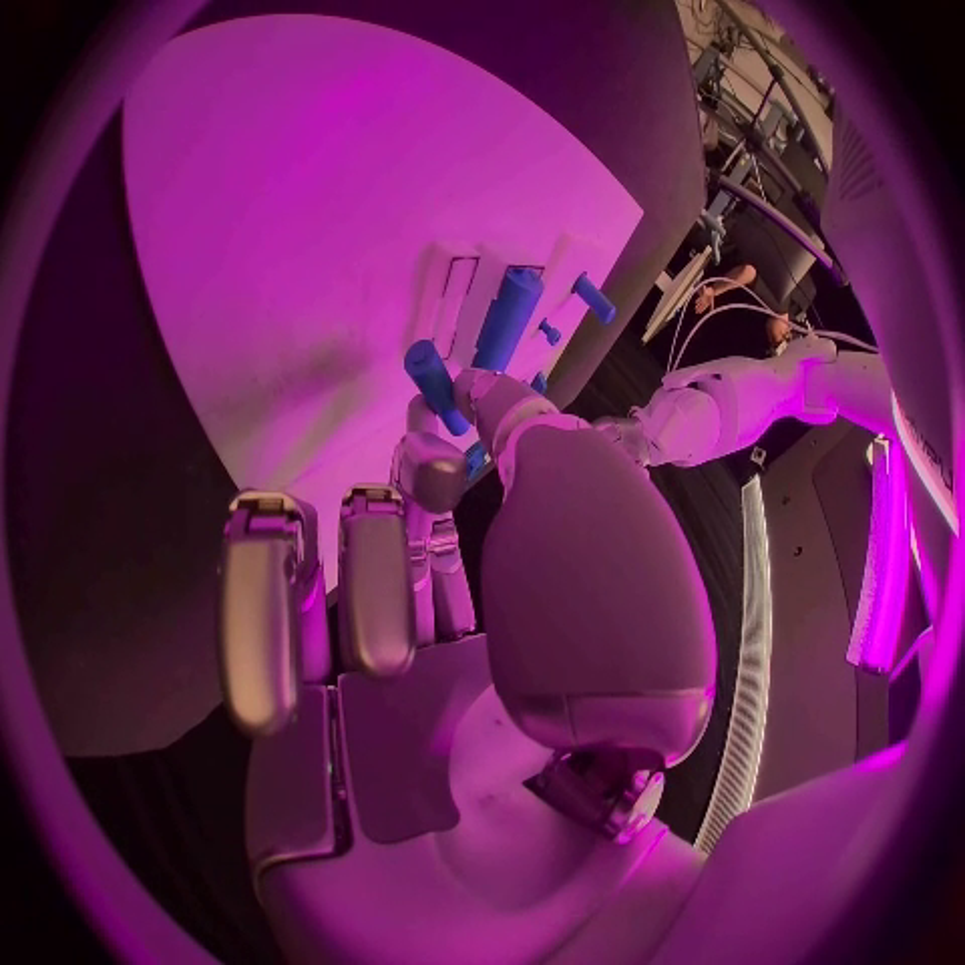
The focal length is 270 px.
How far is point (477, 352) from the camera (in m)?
0.163
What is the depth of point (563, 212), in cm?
14.2
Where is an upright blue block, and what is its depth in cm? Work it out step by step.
Pixel: (505, 314)
Endpoints: (487, 309), (526, 327)
Apparent span = √((526 − 487)² + (327 − 309)²) = 43 px
Physical span ≈ 2.4 cm
Distance = focal length × physical span / apparent span = 270 × 2.4 / 43 = 15.1 cm
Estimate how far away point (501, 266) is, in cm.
12.1
